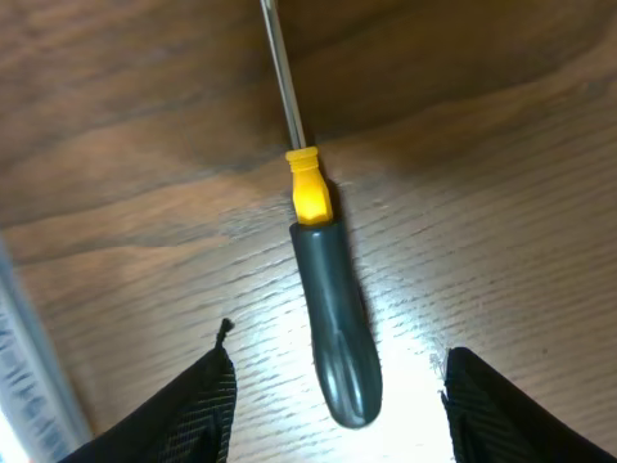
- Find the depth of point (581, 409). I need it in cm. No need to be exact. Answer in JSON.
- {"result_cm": 16}
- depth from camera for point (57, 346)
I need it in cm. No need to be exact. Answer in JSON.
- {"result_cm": 17}
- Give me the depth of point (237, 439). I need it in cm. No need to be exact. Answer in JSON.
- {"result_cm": 18}
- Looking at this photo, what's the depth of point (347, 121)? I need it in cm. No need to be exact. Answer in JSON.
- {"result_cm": 14}
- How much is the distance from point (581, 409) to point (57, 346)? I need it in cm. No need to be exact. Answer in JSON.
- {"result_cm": 21}
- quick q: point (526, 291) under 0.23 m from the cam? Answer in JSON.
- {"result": true}
